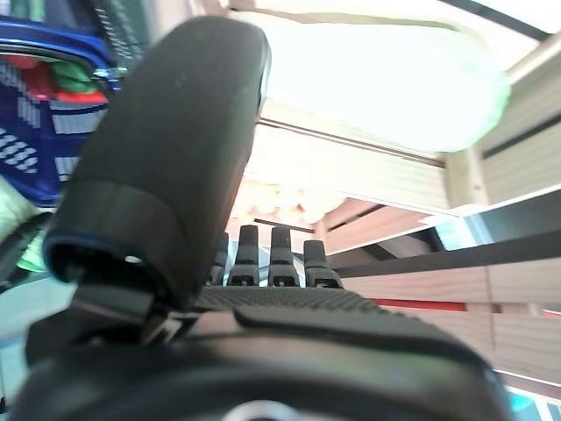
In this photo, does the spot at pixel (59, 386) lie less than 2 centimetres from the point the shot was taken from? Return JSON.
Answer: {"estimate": false}
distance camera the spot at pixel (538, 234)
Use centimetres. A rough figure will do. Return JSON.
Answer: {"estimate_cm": 28}
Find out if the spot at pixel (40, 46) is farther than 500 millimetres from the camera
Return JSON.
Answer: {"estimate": false}
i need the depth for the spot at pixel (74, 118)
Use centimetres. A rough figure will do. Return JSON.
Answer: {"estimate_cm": 67}
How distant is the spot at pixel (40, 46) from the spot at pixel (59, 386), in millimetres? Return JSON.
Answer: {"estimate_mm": 389}
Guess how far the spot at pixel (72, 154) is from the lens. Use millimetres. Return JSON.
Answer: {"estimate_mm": 646}
